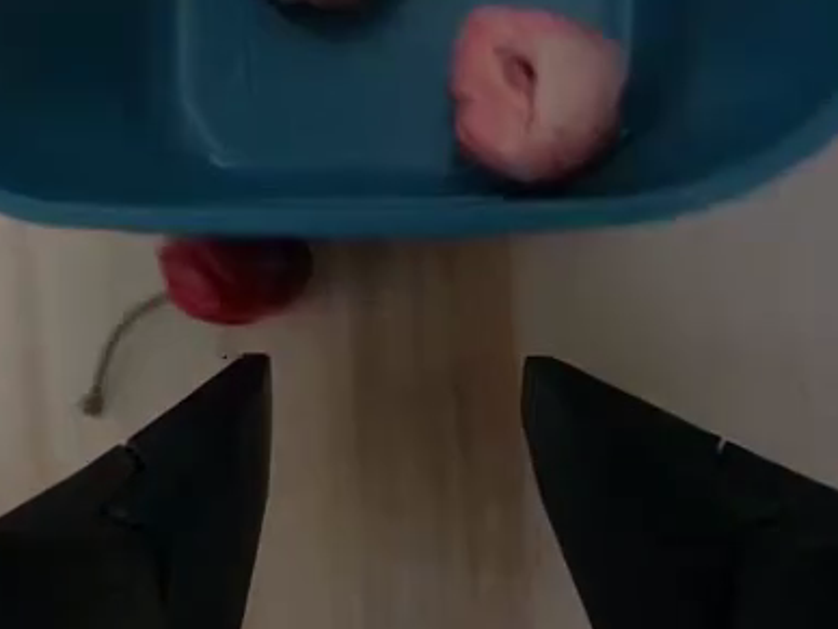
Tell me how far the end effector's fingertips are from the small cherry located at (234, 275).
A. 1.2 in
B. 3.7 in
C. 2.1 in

A

